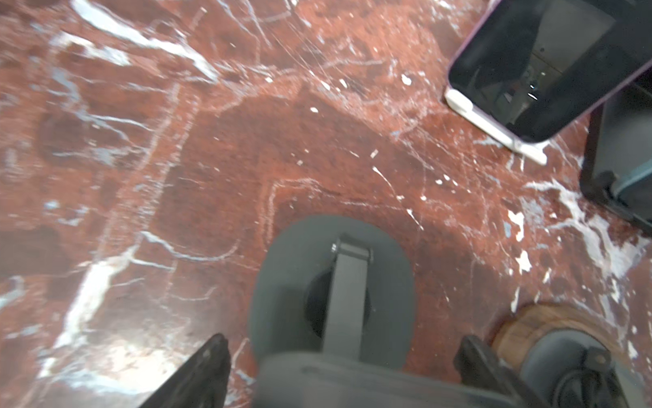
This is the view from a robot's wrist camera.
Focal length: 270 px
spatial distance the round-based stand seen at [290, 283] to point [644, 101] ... 283 millimeters.
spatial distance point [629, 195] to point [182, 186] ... 247 millimeters.
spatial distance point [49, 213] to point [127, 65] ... 78 millimeters.
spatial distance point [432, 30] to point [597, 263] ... 180 millimeters.
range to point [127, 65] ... 150 millimeters.
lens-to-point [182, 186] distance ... 142 millimeters.
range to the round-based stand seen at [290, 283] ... 133 millimeters.
